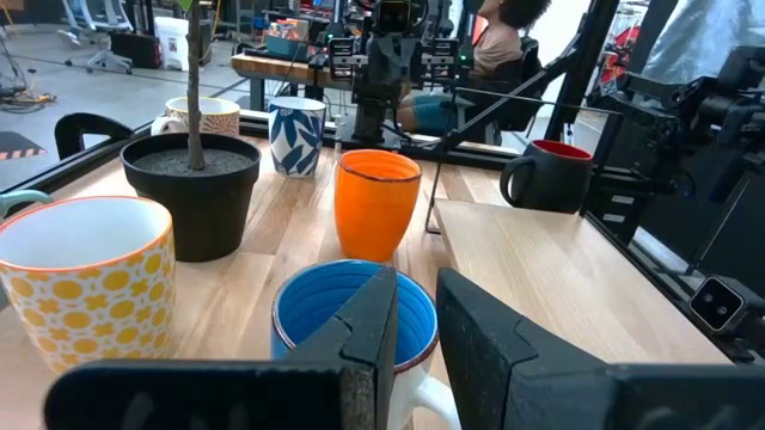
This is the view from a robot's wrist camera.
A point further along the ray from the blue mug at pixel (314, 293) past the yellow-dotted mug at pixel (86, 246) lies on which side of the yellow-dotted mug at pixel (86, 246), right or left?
left
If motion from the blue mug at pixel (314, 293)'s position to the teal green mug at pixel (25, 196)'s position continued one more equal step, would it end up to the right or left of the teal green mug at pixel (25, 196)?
left
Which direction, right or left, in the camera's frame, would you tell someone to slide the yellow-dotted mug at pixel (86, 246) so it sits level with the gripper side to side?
right
